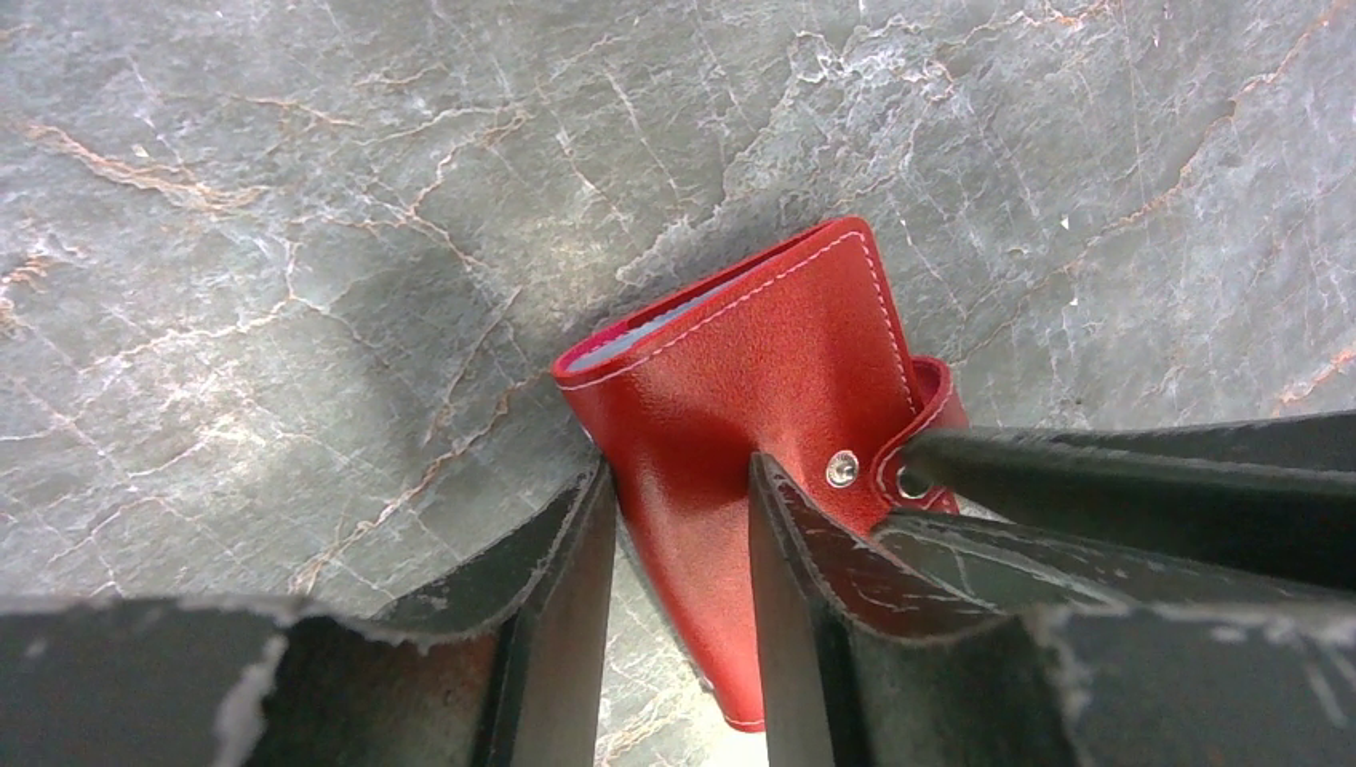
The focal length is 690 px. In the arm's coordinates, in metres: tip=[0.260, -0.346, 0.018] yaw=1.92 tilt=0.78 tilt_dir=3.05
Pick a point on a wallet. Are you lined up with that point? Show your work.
Wallet: at (760, 366)
Going straight down, the gripper lands at: (680, 472)
Gap right in the image ≈ 0.014 m
Gap up in the image ≈ 0.023 m
Image right, in the arm's axes = (cos(yaw), sin(yaw)) = (cos(1.92), sin(1.92)) = (-0.342, 0.940)
Image up, in the arm's axes = (-sin(yaw), cos(yaw)) = (-0.940, -0.342)
Move = gap right × image right + gap up × image up = 0.014 × (-0.342, 0.940) + 0.023 × (-0.940, -0.342) = (-0.026, 0.005) m
Target = tip + move = (0.260, -0.346) + (-0.026, 0.005) = (0.234, -0.341) m
Length of the move = √((-0.026)² + 0.005²) = 0.026 m
Lined up (within 0.02 m)? 0.026 ≥ 0.02, so no
